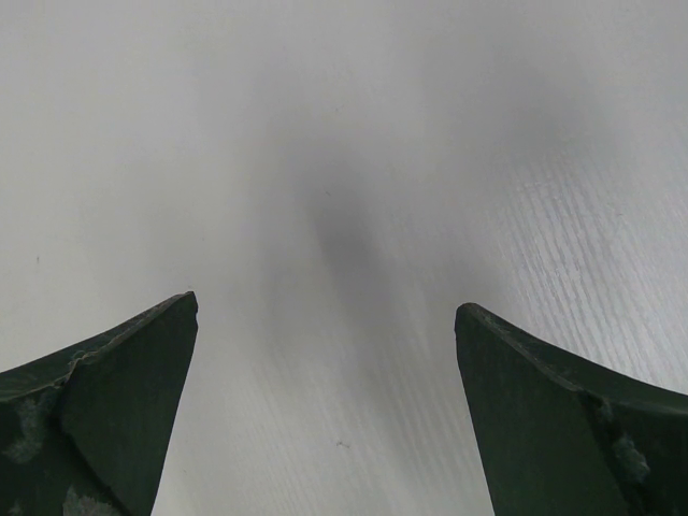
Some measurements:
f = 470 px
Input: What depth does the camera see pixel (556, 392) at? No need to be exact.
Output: Approximately 84mm.
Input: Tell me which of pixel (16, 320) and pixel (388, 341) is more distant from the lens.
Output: Pixel (16, 320).
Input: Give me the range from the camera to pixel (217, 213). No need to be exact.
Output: Approximately 217mm.
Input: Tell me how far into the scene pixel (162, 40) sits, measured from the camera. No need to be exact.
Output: Approximately 223mm.
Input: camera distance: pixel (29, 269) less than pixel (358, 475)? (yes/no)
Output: No.
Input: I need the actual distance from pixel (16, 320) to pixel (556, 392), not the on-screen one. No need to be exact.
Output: Approximately 270mm.
